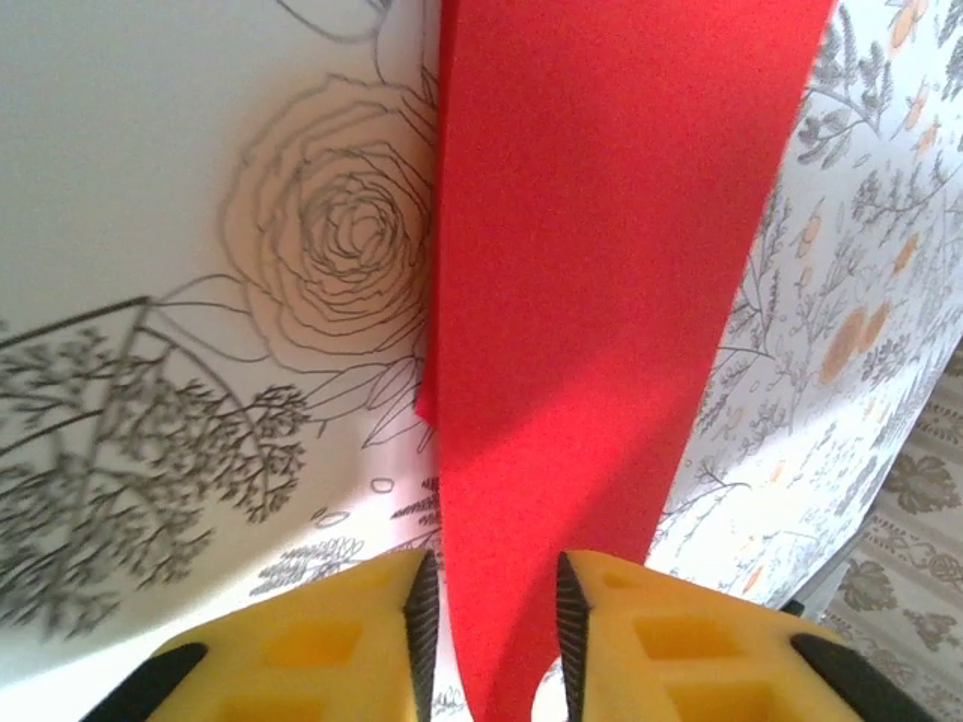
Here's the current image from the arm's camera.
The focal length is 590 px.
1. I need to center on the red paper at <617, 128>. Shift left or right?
From what I can see, right.
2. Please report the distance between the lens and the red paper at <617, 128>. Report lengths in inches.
Around 4.0 in.
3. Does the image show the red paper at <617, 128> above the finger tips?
Yes.
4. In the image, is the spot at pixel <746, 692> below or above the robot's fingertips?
In the image, the spot at pixel <746, 692> is below the robot's fingertips.
